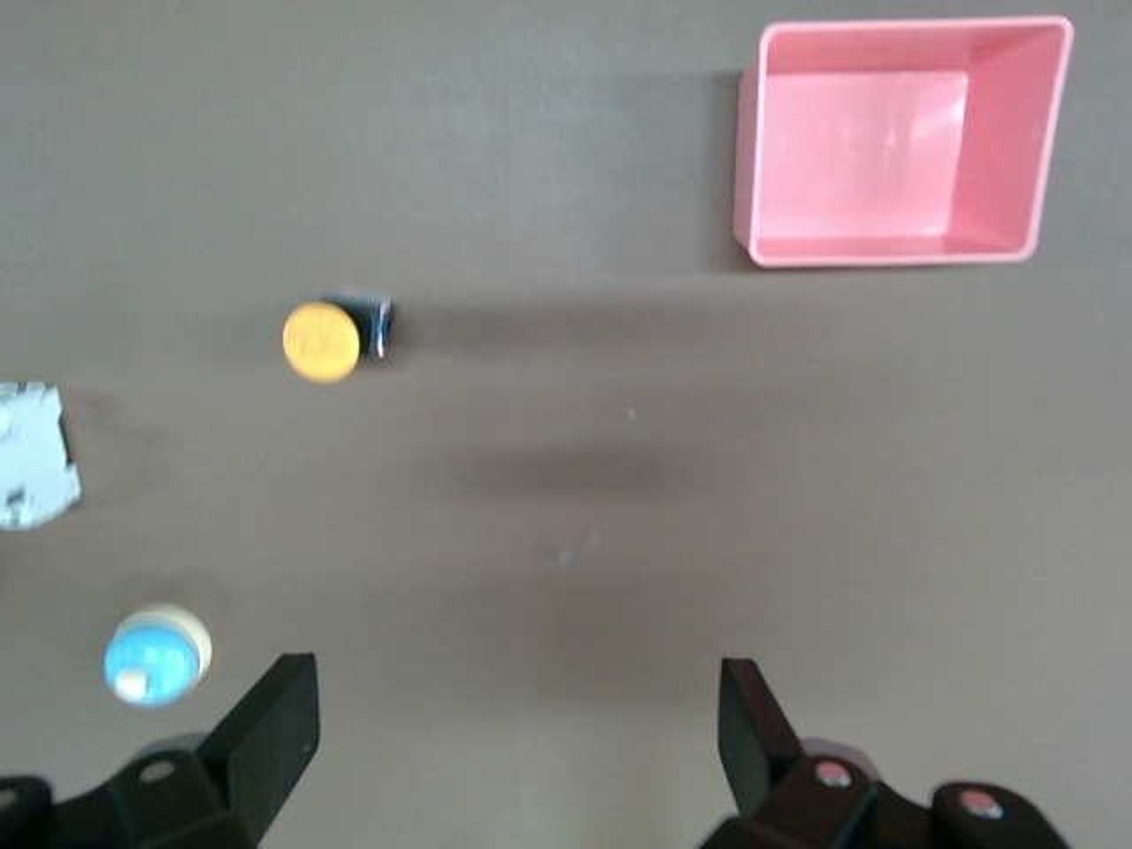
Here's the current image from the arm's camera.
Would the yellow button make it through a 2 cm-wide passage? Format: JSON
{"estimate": false}
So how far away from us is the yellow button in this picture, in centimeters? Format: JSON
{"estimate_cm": 34.2}
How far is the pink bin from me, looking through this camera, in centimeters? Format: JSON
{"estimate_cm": 39.3}
